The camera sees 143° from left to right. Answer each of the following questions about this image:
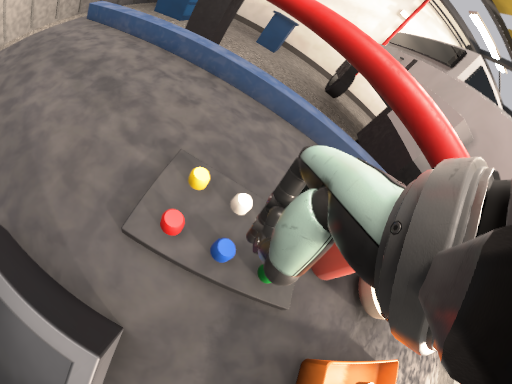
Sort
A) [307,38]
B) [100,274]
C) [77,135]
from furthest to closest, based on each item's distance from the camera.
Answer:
[307,38] > [77,135] > [100,274]

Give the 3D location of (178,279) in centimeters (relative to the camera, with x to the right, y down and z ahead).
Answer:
(-8.5, 9.6, 20.0)

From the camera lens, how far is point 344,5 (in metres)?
3.583

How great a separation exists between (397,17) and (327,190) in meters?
6.982

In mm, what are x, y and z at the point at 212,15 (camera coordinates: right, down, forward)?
(-328, -1329, 1122)

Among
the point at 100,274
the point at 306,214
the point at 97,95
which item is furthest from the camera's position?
the point at 97,95

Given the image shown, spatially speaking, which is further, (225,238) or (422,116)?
(422,116)

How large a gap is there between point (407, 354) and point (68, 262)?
2.291 ft

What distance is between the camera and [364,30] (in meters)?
3.934

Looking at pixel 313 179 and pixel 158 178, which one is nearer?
pixel 313 179

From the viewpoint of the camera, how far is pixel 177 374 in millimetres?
140

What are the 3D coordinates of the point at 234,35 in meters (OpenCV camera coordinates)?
(-0.455, -3.310, 3.458)

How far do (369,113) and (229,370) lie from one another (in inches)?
286.02

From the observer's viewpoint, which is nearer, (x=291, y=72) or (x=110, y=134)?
(x=110, y=134)

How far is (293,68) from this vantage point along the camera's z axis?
3.961 meters

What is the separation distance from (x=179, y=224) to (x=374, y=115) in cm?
727.3

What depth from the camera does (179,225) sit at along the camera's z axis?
19.9 cm

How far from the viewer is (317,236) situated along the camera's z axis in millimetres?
86

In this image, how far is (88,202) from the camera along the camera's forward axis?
182 millimetres

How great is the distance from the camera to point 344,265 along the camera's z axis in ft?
0.820

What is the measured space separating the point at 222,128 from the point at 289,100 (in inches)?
7.84

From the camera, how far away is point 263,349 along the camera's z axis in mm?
199

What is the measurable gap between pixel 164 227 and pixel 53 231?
0.448 ft
